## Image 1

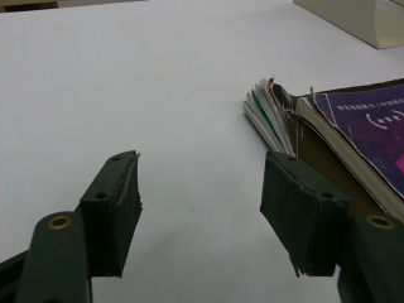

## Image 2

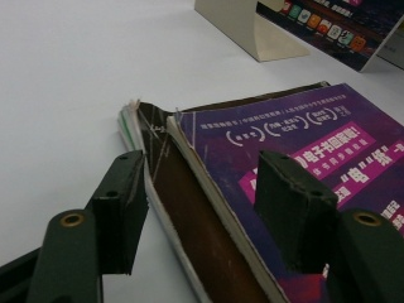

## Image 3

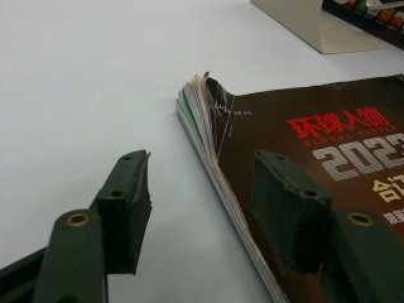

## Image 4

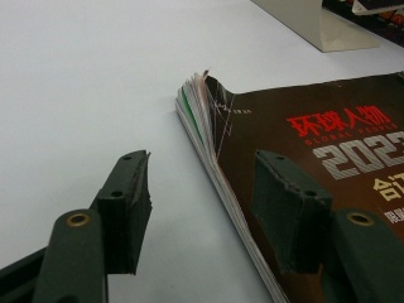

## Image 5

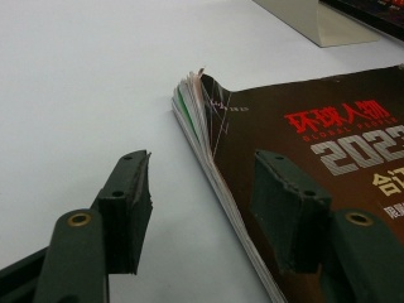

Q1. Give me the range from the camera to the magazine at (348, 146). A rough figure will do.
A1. Measured from the camera, the magazine at (348, 146) is 17 centimetres away.

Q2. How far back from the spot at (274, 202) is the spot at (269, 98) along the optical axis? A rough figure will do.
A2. The depth offset of the spot at (269, 98) relative to the spot at (274, 202) is 11 centimetres.

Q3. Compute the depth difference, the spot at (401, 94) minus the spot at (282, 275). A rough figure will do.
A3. From the viewpoint, the spot at (401, 94) is farther than the spot at (282, 275) by approximately 12 centimetres.

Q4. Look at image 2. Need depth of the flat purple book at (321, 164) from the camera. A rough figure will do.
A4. The flat purple book at (321, 164) sits 19 centimetres from the camera.

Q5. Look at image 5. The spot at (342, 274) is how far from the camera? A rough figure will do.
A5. The spot at (342, 274) lies at roughly 6 centimetres from the camera.

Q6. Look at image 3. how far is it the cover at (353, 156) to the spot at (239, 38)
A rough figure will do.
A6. The Euclidean distance from the cover at (353, 156) to the spot at (239, 38) measures 17 centimetres.

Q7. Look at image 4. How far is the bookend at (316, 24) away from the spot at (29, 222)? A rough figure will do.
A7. Taking depth into account, the bookend at (316, 24) and the spot at (29, 222) are 29 centimetres apart.

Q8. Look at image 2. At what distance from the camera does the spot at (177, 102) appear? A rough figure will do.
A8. Looking through the camera, the spot at (177, 102) is about 22 centimetres away.

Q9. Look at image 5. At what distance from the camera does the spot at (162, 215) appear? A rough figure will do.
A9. The estimated depth of the spot at (162, 215) from the camera is 13 centimetres.

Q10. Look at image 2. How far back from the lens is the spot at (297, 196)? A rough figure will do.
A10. The camera sees the spot at (297, 196) at a depth of 8 centimetres.

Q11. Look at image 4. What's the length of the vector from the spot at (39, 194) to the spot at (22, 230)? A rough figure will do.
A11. The spot at (39, 194) and the spot at (22, 230) are 2 centimetres apart.

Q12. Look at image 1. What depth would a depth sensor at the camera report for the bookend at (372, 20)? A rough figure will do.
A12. Along the camera's viewing axis, the bookend at (372, 20) is 27 centimetres out.

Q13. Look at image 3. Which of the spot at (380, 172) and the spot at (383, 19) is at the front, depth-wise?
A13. Of the spot at (383, 19) and the spot at (380, 172), the one nearer the lens is the spot at (380, 172).

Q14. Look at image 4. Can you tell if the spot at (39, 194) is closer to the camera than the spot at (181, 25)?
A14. yes

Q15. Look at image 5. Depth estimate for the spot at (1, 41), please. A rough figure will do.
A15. The spot at (1, 41) is at a depth of 21 centimetres.

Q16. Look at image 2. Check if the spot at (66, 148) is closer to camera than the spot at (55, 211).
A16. no

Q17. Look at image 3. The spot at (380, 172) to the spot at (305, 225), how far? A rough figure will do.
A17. The estimated distance from the spot at (305, 225) to the spot at (380, 172) is 12 centimetres.

